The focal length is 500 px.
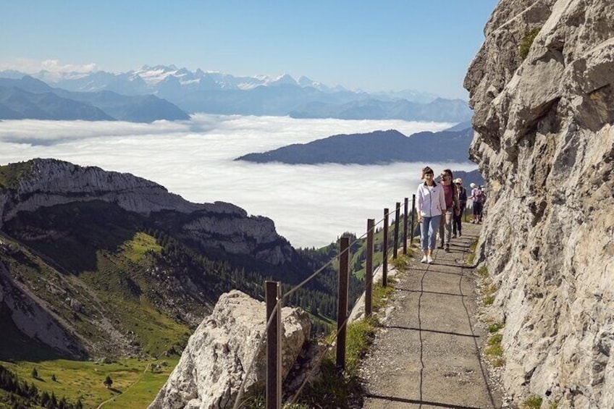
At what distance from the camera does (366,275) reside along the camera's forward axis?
60.1 ft

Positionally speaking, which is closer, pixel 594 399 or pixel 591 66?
pixel 594 399

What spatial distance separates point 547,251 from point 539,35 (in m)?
6.58

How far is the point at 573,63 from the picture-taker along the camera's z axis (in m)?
10.8

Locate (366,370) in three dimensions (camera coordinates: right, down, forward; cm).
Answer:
(166, 468, 1413)

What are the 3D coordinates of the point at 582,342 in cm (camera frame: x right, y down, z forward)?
(503, 253, 920)

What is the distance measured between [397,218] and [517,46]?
8820 millimetres

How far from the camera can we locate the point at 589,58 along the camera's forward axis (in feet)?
33.5

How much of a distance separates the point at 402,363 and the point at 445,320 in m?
4.01

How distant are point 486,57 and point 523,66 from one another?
13734 mm

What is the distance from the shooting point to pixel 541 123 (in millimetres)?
14695

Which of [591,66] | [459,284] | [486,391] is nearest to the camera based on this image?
[591,66]

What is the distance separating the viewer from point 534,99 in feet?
47.8

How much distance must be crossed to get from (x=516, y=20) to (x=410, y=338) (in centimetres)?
1367

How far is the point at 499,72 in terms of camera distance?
22.6m

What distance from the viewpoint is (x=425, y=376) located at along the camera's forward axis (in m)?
13.5

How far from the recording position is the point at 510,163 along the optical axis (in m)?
20.2

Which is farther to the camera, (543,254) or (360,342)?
(360,342)

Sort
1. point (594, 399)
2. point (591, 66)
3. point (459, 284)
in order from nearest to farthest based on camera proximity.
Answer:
point (594, 399), point (591, 66), point (459, 284)

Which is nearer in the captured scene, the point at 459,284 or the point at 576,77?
the point at 576,77

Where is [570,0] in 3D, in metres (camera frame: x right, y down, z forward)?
(7.03, -5.45, 13.45)

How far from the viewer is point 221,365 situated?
43.2ft

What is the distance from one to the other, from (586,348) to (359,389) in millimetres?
5904
